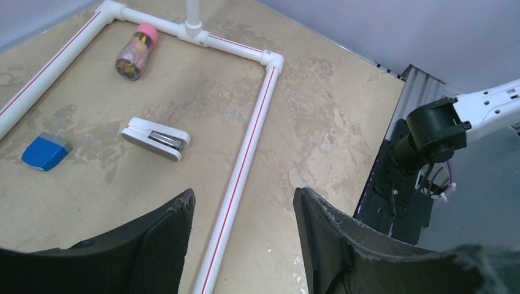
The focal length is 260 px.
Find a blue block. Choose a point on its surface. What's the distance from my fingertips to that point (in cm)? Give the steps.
Where the fingertips would meet: at (250, 194), depth: about 14.8 cm
Blue block: at (49, 148), depth: about 39.2 cm
Ahead = object depth - fingertip depth = 39.2 - 14.8 = 24.4 cm
Right of the fingertips: about -31.5 cm
Down from the fingertips: about -2.7 cm
Distance = sqrt(ahead^2 + right^2 + down^2) = sqrt(24.4^2 + (-31.5)^2 + (-2.7)^2) = 39.9 cm
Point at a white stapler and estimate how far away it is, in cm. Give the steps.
Location: (161, 139)
Edge pixels: (128, 125), (183, 148)
Apparent span = sqrt((183 - 128)^2 + (148 - 125)^2) = 60 px
Actual span: about 9.5 cm
Depth = focal length * actual span / apparent span = 260 * 9.5 / 60 = 41.2 cm
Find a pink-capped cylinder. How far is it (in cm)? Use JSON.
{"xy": [134, 54], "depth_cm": 47.8}
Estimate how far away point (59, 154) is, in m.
0.396
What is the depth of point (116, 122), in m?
0.454
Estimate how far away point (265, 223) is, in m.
0.419
